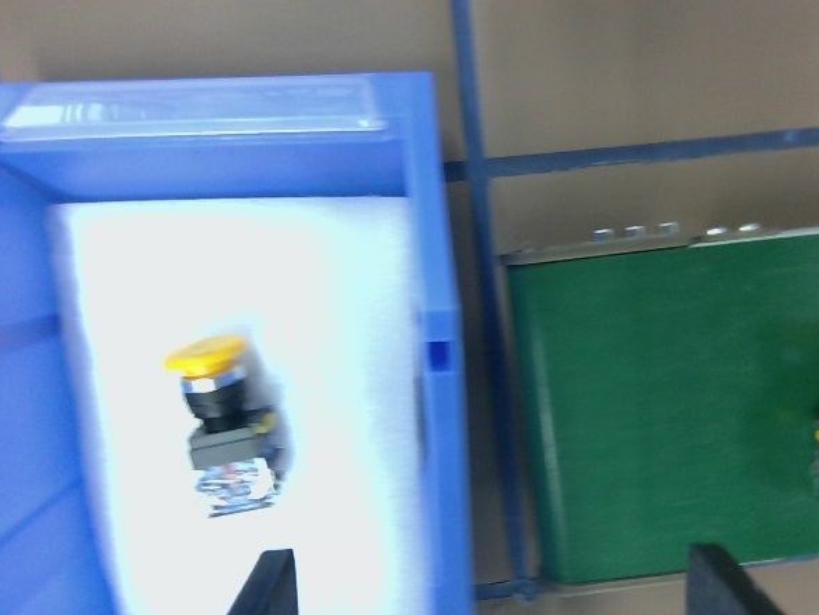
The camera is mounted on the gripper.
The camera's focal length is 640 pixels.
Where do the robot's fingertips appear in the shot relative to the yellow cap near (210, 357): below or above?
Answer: below
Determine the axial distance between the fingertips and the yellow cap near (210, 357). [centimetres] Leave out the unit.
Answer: 12.6
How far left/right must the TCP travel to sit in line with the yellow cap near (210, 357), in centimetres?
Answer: 11.3 to the left
